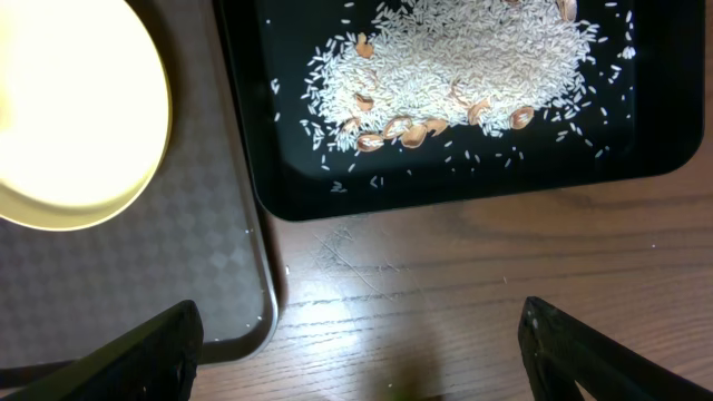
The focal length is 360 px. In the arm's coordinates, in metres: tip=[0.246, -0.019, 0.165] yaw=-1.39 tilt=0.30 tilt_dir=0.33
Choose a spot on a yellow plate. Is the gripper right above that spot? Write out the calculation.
Yellow plate: pixel (85, 96)
Where the gripper would land: (365, 212)
Offset right in the image ≈ -0.210 m
Offset up in the image ≈ 0.085 m
Image right, in the arm's axes = (cos(yaw), sin(yaw)) = (cos(-1.39), sin(-1.39)) = (0.180, -0.984)
Image up, in the arm's axes = (-sin(yaw), cos(yaw)) = (0.984, 0.180)
Move = offset right · image right + offset up · image up = -0.210 · (0.180, -0.984) + 0.085 · (0.984, 0.180) = (0.046, 0.222) m
New position = tip + move = (0.246, -0.019) + (0.046, 0.222) = (0.292, 0.203) m
Length of the move = √(0.046² + 0.222²) = 0.227 m
Lined up (within 0.02 m)? 0.227 ≥ 0.02, so no
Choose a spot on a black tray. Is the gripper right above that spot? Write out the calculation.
Black tray: pixel (652, 139)
Where the gripper would land: (365, 212)
Offset right in the image ≈ 0.198 m
Offset up in the image ≈ 0.055 m
Image right, in the arm's axes = (cos(yaw), sin(yaw)) = (cos(-1.39), sin(-1.39)) = (0.180, -0.984)
Image up, in the arm's axes = (-sin(yaw), cos(yaw)) = (0.984, 0.180)
Move = offset right · image right + offset up · image up = 0.198 · (0.180, -0.984) + 0.055 · (0.984, 0.180) = (0.090, -0.185) m
New position = tip + move = (0.246, -0.019) + (0.090, -0.185) = (0.336, -0.204) m
Length of the move = √(0.090² + (-0.185)²) = 0.206 m
Lined up (within 0.02 m)? 0.206 ≥ 0.02, so no
